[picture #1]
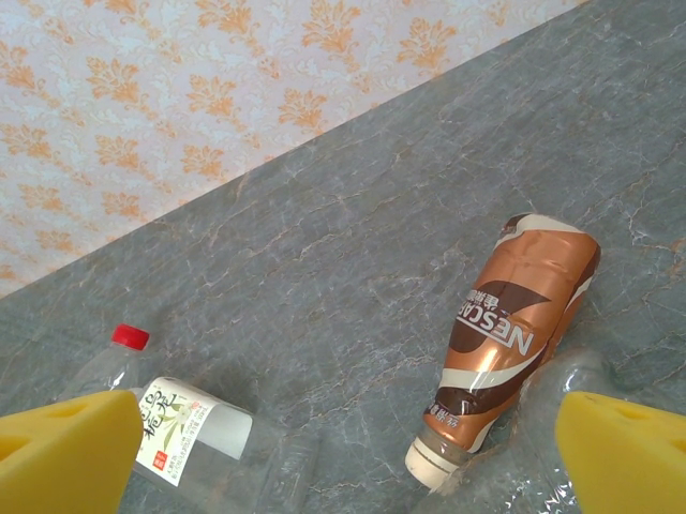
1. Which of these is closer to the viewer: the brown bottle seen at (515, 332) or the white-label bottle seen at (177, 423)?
brown bottle
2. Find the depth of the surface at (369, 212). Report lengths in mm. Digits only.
385
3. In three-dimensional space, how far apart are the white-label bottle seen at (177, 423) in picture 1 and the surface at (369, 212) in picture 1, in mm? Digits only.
232
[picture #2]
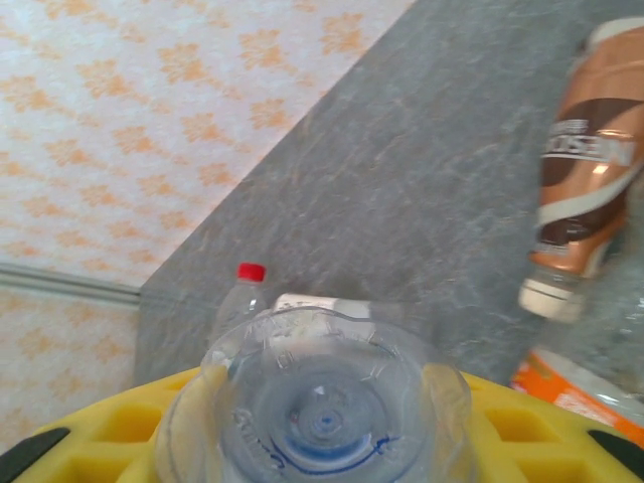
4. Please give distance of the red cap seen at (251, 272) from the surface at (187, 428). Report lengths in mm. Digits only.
386
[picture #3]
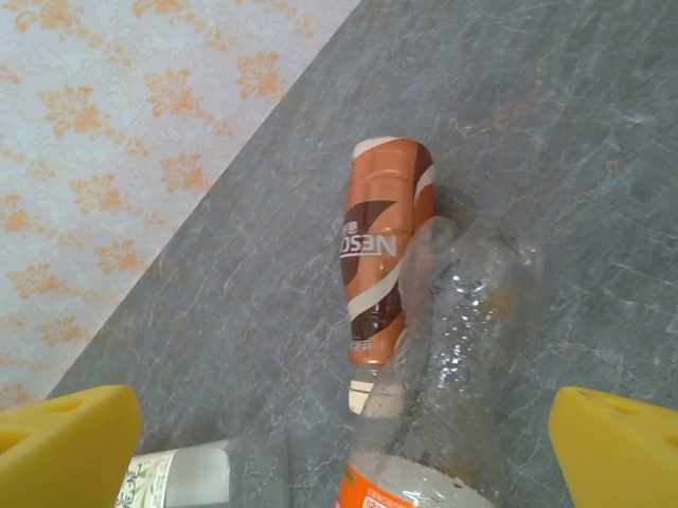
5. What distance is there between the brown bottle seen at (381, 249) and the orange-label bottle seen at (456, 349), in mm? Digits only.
73
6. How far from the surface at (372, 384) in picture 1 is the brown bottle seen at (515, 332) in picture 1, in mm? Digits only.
121
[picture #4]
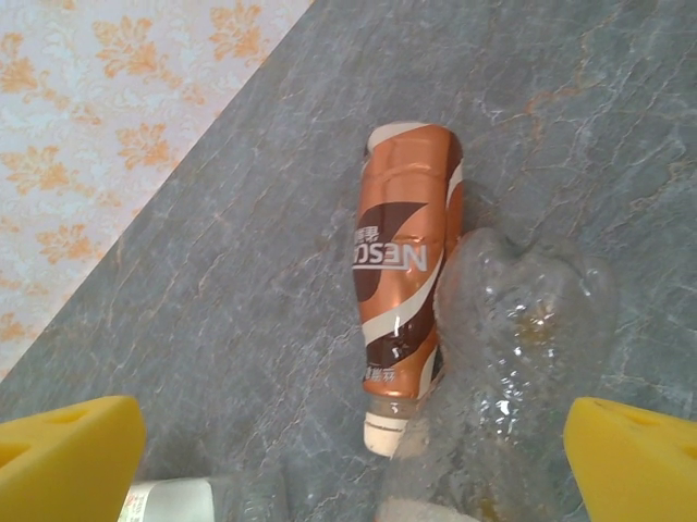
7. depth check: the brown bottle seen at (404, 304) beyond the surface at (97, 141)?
No
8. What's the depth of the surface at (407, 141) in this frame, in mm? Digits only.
209
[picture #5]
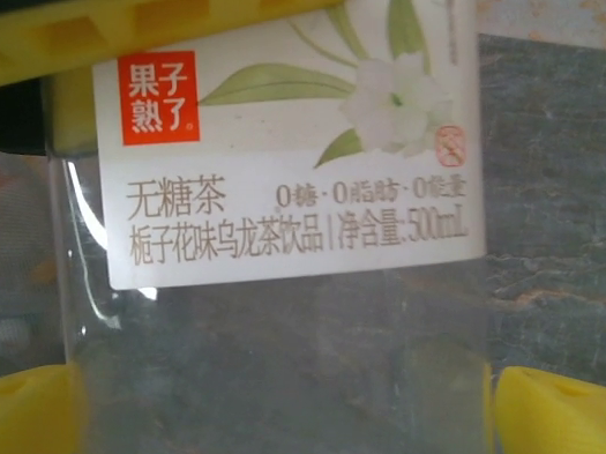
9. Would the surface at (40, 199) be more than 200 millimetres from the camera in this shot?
Yes
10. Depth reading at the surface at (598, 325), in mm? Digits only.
294
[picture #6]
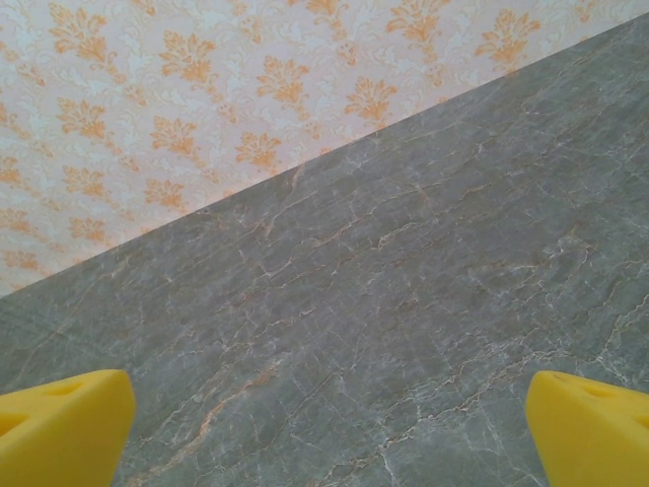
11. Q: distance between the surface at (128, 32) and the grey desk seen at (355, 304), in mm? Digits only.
321
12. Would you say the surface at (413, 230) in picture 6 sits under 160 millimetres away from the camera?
No
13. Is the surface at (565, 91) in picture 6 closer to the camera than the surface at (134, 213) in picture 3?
Yes
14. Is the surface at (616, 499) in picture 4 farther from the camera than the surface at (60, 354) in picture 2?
No
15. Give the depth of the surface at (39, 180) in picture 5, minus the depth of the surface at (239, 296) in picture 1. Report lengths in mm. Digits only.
-55
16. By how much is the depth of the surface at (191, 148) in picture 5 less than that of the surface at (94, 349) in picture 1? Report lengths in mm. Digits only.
422
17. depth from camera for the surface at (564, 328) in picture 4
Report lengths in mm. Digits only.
159
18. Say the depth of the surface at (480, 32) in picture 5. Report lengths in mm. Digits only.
530
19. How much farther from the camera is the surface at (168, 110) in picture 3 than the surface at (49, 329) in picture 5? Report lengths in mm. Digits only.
60
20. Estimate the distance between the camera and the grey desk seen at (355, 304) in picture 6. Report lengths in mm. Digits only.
331
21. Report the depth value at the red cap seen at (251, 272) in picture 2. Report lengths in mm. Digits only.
447
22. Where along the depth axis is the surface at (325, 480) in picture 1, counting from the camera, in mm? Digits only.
286
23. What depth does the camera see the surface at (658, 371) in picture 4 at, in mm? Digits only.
179
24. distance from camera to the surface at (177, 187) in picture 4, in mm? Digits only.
433
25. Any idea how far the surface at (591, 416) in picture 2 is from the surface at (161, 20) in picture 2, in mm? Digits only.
484
